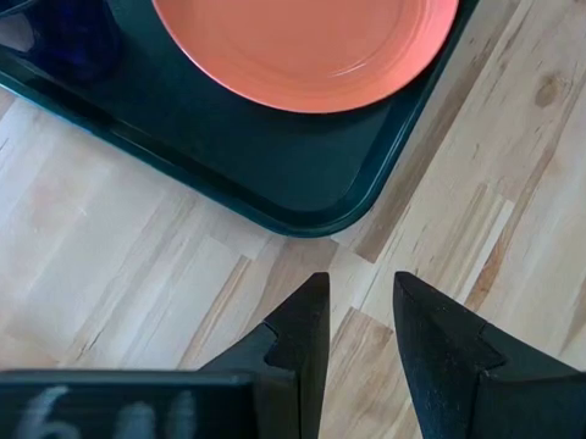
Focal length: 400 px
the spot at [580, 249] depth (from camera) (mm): 342
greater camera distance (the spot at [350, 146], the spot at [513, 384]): spot at [350, 146]
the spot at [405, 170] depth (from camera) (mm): 338
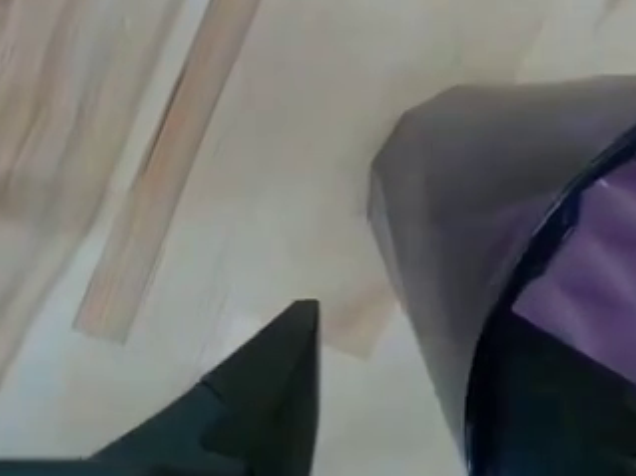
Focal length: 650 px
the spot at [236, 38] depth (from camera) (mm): 175
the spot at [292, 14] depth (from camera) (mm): 175
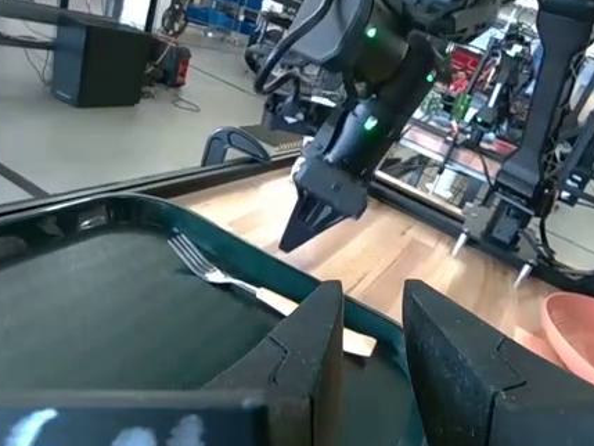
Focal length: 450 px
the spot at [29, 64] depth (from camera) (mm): 3997
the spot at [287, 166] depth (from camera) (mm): 759
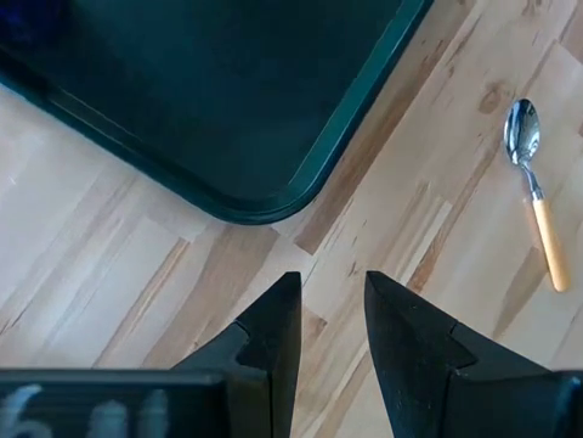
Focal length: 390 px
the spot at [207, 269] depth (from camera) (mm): 319
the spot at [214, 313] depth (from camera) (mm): 320
